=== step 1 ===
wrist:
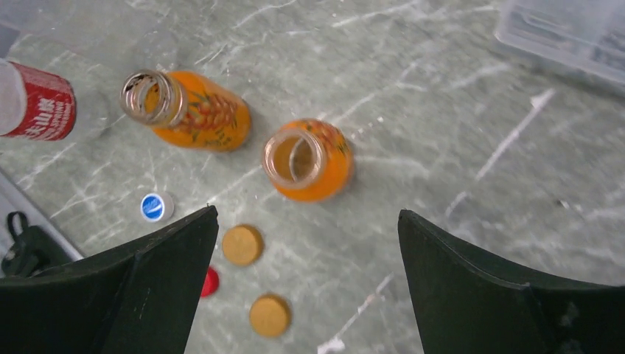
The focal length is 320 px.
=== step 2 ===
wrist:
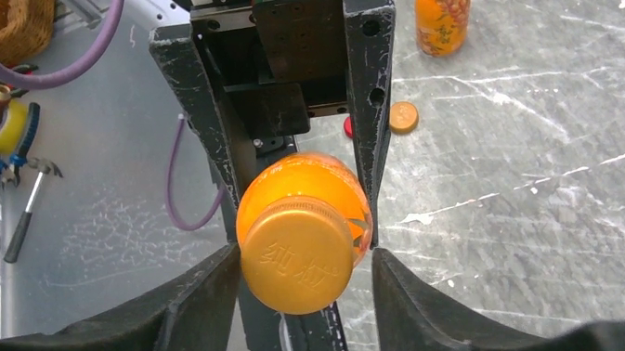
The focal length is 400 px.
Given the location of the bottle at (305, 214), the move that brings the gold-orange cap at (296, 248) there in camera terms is 0.3 cm to the right, 1.1 cm up and 0.2 cm back.
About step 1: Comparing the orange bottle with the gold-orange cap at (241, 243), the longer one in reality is the orange bottle.
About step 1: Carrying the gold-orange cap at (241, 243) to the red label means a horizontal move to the left in the frame.
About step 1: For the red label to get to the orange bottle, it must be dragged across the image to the right.
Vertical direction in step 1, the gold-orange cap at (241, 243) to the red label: up.
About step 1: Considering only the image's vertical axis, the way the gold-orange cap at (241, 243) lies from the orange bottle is down.
